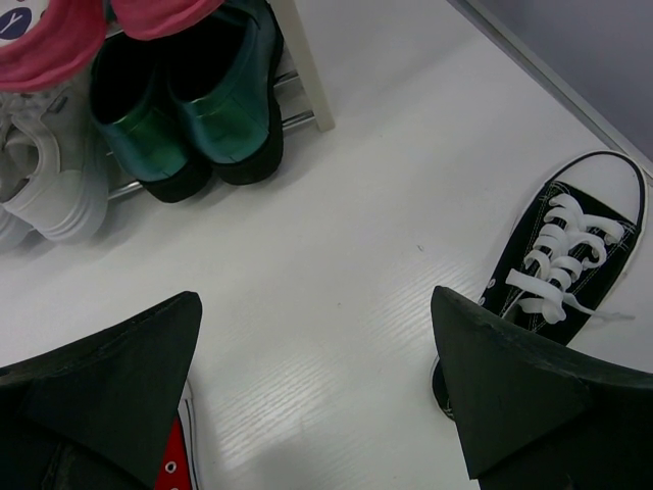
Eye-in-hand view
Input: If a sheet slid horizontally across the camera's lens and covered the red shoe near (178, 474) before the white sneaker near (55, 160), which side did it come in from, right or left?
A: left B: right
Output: B
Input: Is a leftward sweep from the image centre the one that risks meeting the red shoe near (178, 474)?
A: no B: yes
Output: B
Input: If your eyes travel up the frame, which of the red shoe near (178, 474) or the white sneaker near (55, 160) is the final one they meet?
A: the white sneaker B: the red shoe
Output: A
